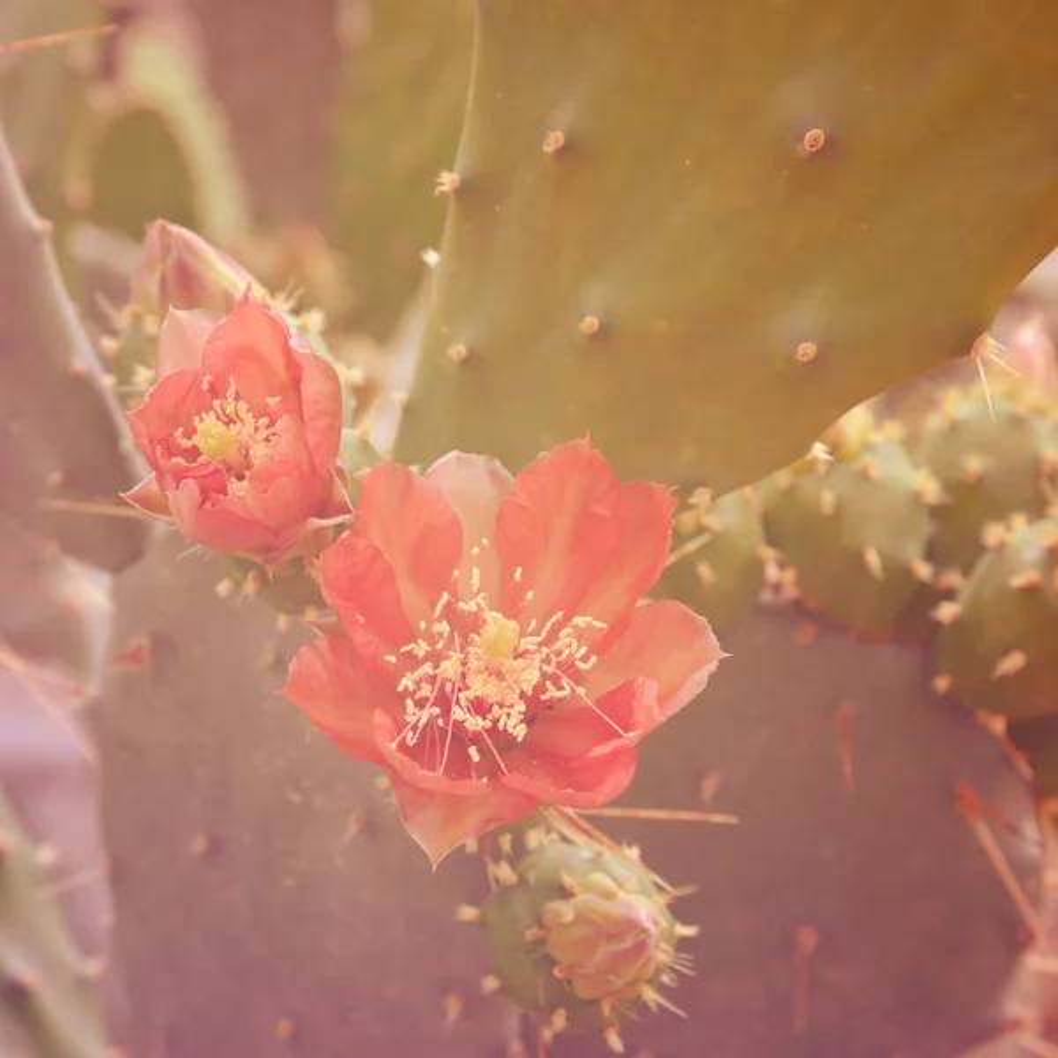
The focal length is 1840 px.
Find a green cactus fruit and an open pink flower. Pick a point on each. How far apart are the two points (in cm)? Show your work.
Green cactus fruit: pixel (581, 937), depth ≈ 28.8 cm
Open pink flower: pixel (499, 637), depth ≈ 26.7 cm
Offset in the image plane ≈ 5.0 cm
Depth offset = 28.8 − 26.7 = 2.1 cm
Total distance = √(offset in the image plane² + depth offset²) = √(5.0² + 2.1²) = 5.4 cm
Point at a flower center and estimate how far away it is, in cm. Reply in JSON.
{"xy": [487, 672], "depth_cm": 27.3}
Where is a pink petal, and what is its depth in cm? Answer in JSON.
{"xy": [556, 531], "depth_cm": 27.8}
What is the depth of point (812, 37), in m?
0.286
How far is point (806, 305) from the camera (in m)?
0.299
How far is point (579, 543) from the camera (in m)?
0.277
